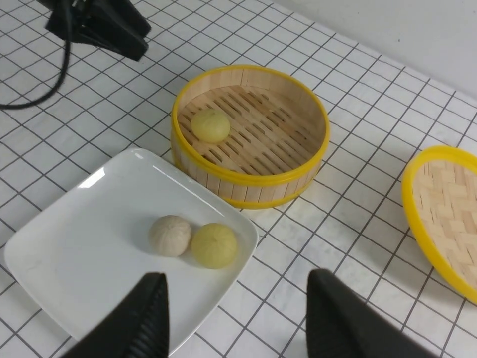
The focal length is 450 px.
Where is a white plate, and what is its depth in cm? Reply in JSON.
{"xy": [79, 255], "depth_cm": 54.9}
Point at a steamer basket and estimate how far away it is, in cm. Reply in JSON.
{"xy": [256, 168], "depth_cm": 62.0}
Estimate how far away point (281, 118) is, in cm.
68.0
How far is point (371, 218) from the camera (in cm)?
62.0
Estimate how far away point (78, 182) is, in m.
0.596
